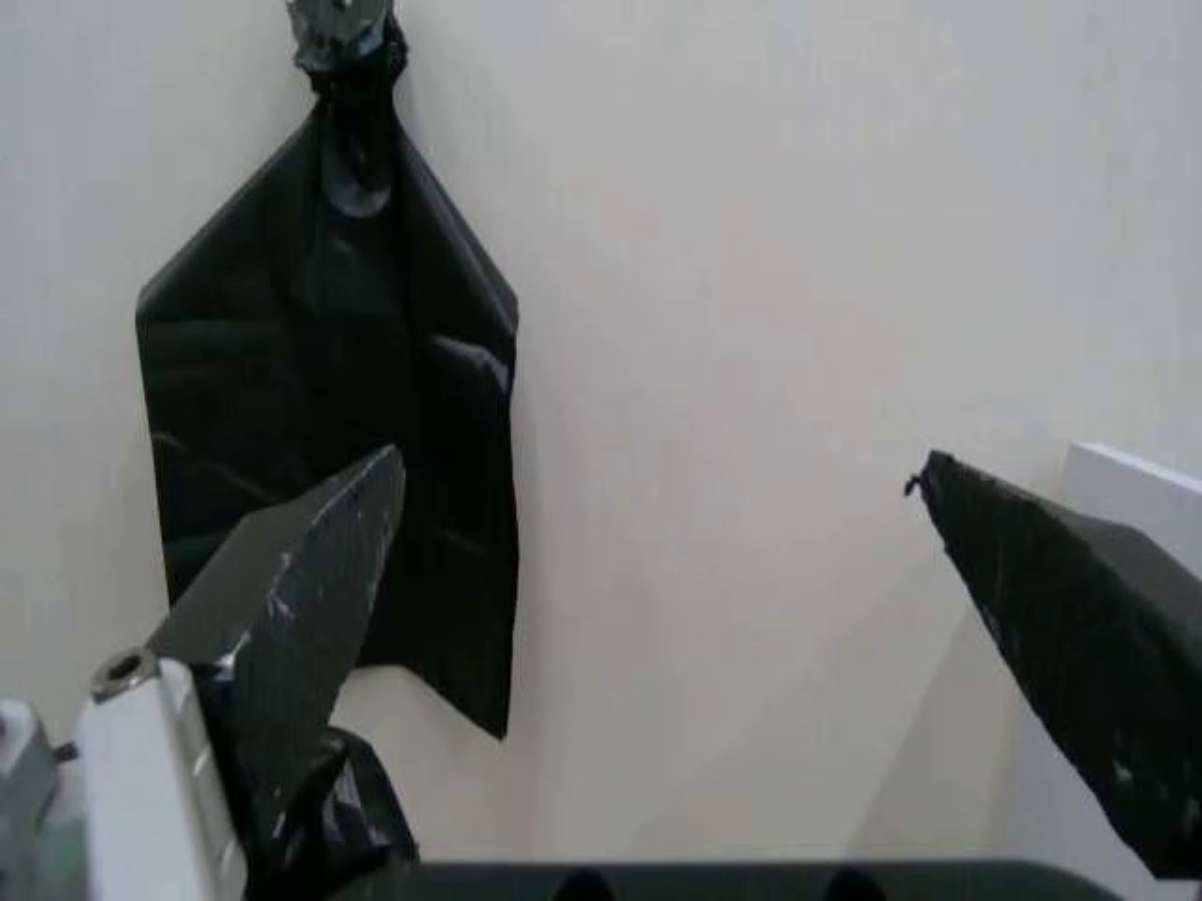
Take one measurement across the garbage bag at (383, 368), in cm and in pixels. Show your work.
Real span ≈ 26.0 cm
Edges: (143, 368), (513, 368)
Apparent span = 513 - 143 = 370 px
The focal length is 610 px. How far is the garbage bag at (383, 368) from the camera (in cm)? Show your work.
Depth = focal length · real span / apparent span = 610 · 26.0 / 370 = 42.9 cm
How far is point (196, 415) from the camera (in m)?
0.44
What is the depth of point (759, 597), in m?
0.54
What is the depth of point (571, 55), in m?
0.46
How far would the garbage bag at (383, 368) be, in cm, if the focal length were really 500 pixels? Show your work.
Depth = focal length · real span / apparent span = 500 · 26.0 / 370 = 35.1 cm
